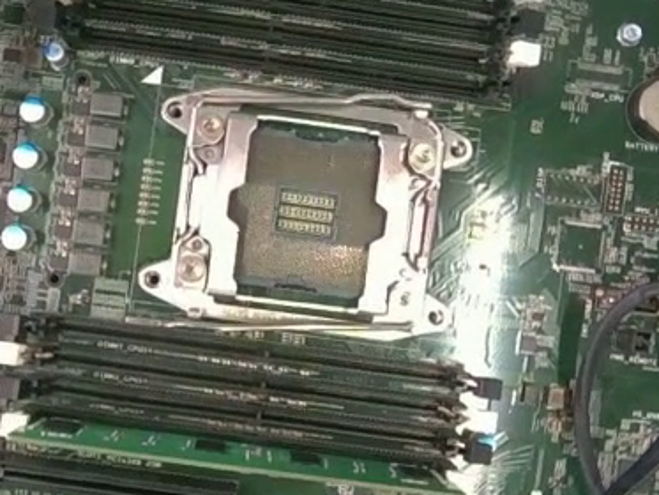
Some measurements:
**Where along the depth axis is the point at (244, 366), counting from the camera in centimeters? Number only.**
22.7

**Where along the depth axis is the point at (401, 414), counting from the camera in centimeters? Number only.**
23.0

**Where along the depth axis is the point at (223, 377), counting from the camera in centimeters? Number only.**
22.2

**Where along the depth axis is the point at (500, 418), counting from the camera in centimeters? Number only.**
23.7

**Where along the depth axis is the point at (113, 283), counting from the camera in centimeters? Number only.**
22.4

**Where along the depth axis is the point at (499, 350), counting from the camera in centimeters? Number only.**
23.8

